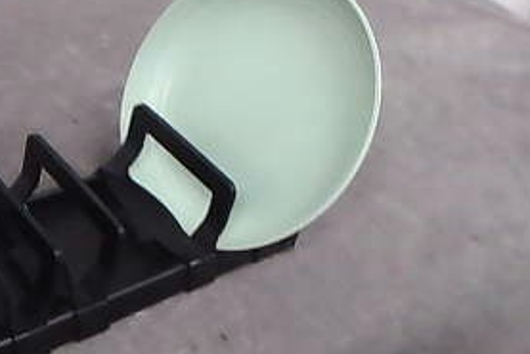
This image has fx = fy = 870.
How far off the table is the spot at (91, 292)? 0.025 m
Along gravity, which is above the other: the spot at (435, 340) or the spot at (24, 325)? the spot at (24, 325)
